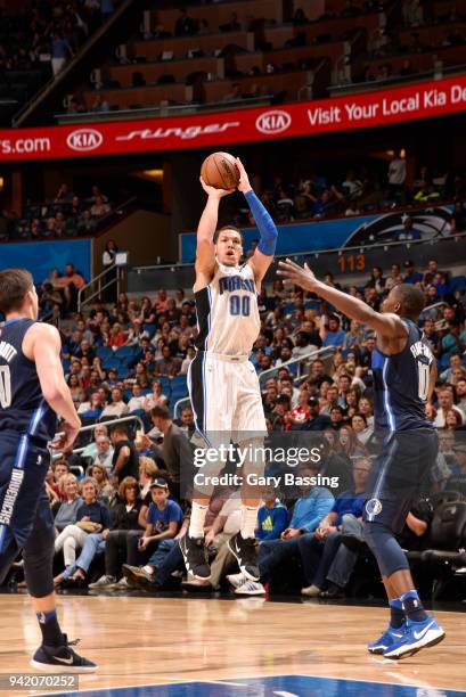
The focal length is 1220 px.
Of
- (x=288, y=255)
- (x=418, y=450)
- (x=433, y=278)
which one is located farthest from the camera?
(x=288, y=255)

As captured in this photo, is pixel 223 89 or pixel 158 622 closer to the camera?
pixel 158 622

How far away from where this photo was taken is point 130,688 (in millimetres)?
6094

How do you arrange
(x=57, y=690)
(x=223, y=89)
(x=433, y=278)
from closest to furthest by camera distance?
(x=57, y=690) < (x=433, y=278) < (x=223, y=89)

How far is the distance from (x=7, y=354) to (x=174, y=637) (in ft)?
10.0

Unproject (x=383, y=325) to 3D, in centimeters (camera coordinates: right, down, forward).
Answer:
(87, -14, 712)

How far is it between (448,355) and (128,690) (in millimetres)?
10620

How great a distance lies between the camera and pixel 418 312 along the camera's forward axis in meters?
7.52

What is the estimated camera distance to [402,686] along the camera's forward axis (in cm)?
621

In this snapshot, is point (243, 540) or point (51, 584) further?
point (243, 540)

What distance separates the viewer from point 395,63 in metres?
25.6

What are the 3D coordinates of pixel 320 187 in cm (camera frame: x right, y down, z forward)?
(189, -347, 2636)

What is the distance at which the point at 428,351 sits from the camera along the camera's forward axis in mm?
7520

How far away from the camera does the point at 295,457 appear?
12.2 m

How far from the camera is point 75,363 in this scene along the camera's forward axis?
69.3 ft

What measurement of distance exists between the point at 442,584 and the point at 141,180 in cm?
2264

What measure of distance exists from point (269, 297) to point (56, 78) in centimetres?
1153

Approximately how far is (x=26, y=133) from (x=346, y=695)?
23956 millimetres

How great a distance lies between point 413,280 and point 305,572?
8160 mm

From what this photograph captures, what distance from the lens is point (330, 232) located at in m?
24.5

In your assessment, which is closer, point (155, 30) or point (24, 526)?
point (24, 526)

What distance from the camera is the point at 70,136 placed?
91.8 ft

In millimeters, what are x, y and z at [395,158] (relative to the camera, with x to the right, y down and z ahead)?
(3462, -4031, 26031)
